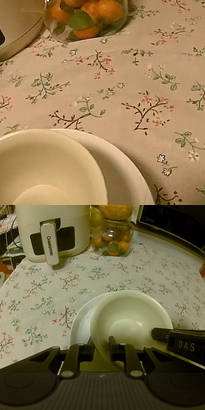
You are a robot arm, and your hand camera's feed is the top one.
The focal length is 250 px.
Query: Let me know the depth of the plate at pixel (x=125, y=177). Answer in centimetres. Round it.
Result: 16 cm
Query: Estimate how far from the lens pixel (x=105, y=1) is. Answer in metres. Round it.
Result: 0.35 m
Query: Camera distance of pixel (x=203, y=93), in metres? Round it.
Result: 0.27 m
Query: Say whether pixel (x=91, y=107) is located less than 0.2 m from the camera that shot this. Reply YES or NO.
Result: NO
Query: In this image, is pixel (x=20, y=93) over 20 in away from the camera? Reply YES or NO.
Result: NO
